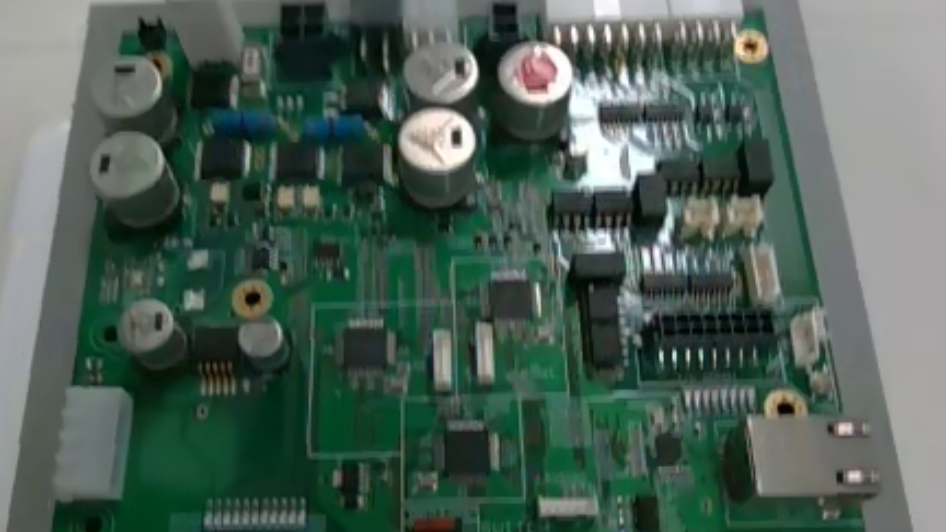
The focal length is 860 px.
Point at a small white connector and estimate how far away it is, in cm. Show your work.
Position in the image: (95, 434)
Edge pixels: (86, 499), (99, 388)
Size in the image = √((99 − 86)² + (499 − 388)²) = 112 px
Real size ≈ 2.4 cm
Distance = focal length × real size / size in the image = 860 × 2.4 / 112 = 18.4 cm
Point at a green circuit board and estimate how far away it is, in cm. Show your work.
Position in the image: (638, 401)
Edge pixels: (85, 289), (816, 272)
Size in the image = √((816 − 85)² + (289 − 272)²) = 731 px
Real size ≈ 16.9 cm
Distance = focal length × real size / size in the image = 860 × 16.9 / 731 = 19.9 cm
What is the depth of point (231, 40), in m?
0.218
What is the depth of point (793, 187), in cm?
20.3
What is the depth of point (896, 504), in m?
0.176
